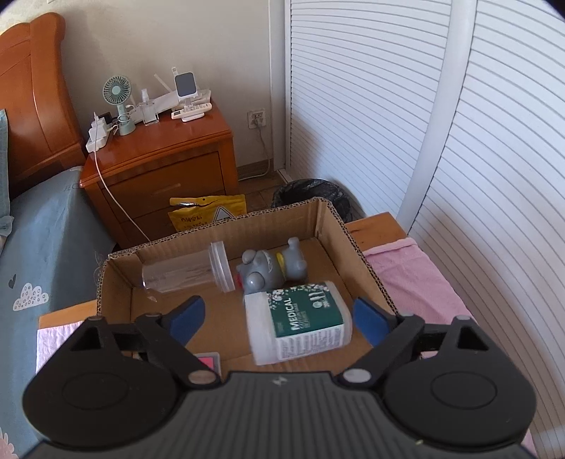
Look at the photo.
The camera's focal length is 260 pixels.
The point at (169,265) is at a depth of 0.24m.
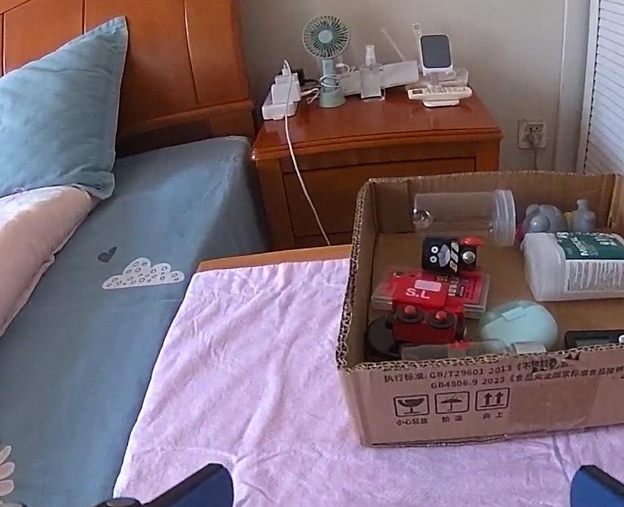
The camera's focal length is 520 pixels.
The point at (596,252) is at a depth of 0.35m.
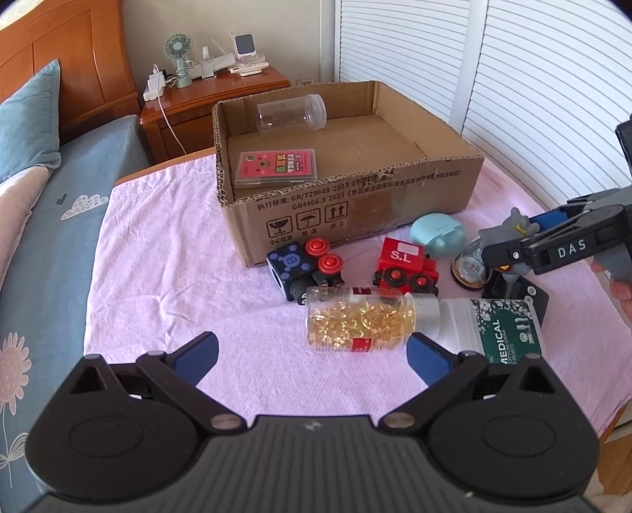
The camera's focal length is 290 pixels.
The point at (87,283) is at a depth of 0.36m.
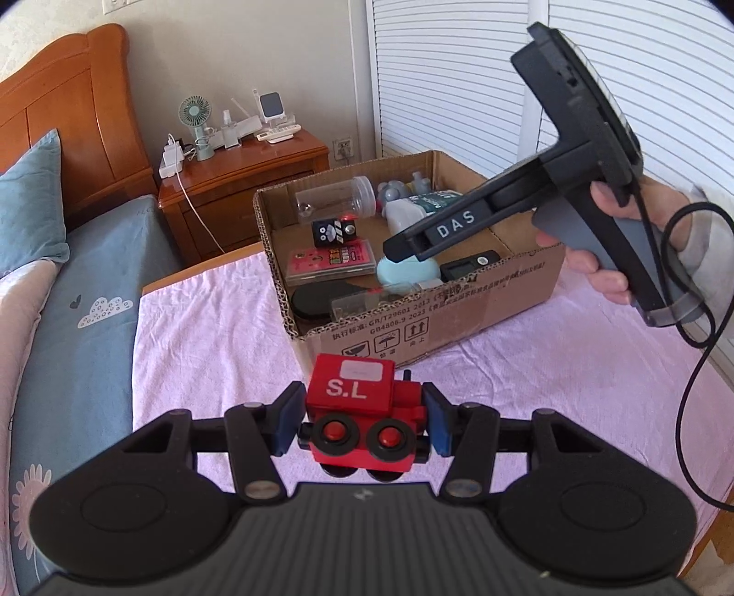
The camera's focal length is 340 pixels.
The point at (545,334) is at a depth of 0.29m.
